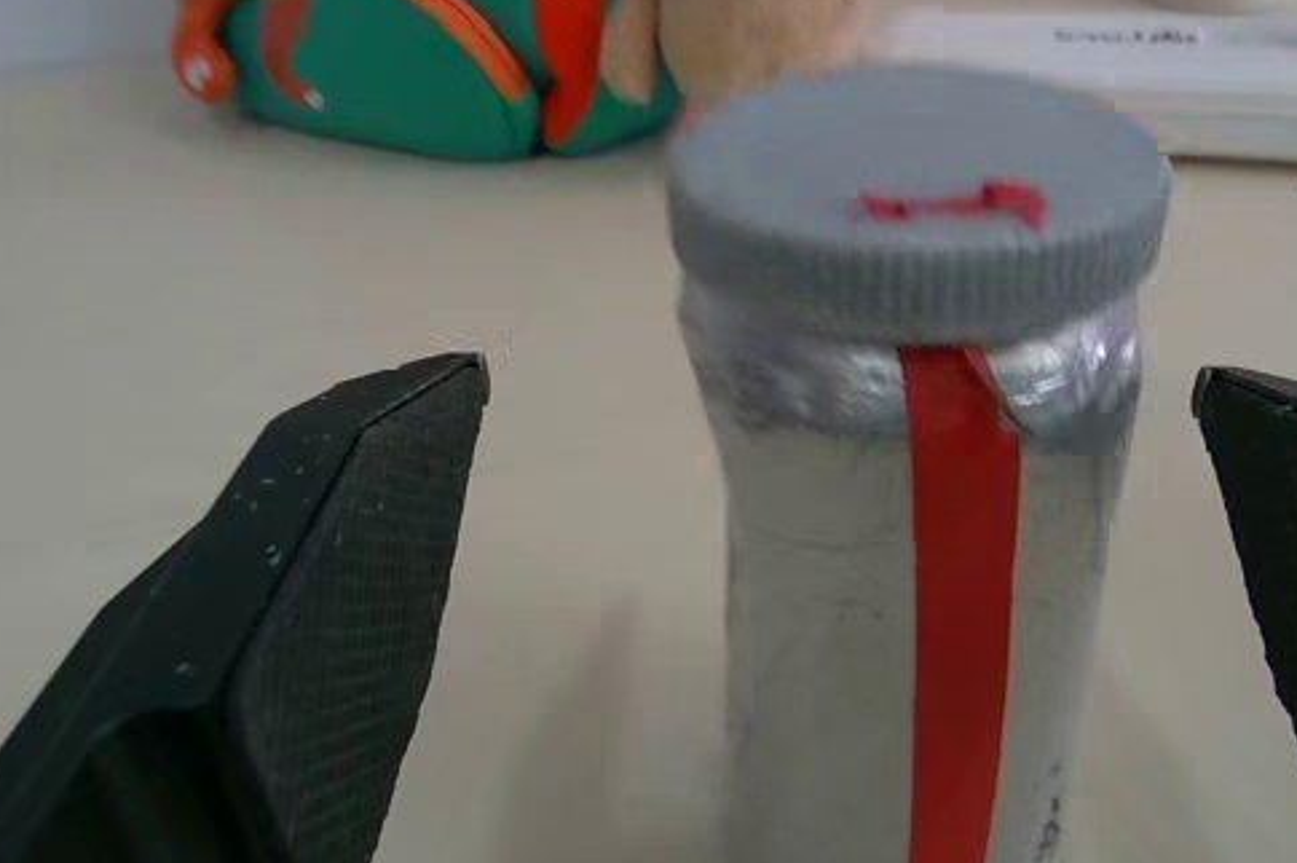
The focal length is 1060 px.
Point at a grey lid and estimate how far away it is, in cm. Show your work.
Position in the image: (775, 172)
Edges: (671, 205), (1167, 205)
Apparent size = 1167 - 671 = 496 px
Actual size ~ 4.0 cm
Distance from the camera = focal length * actual size / apparent size = 1060 * 4.0 / 496 = 8.5 cm
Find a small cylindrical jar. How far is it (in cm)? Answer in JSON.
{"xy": [917, 247], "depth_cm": 7.6}
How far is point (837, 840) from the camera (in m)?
0.108
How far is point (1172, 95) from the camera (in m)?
0.330
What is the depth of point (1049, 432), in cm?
8.4
